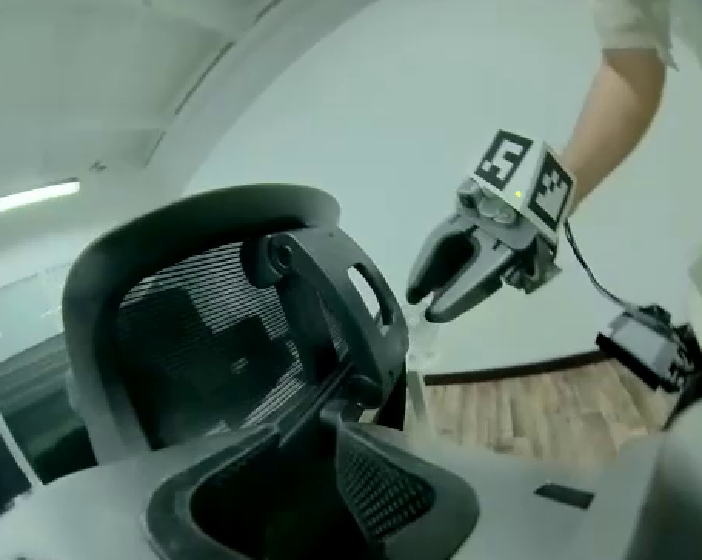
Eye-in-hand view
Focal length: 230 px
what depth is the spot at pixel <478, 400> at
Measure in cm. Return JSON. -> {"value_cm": 123.0}
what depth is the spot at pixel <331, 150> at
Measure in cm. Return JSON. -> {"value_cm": 132.6}
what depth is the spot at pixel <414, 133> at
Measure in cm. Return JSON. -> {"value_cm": 118.7}
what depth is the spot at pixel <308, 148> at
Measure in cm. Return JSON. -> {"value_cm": 135.6}
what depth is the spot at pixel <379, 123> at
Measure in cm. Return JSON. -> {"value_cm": 121.7}
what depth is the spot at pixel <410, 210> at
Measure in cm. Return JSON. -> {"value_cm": 131.2}
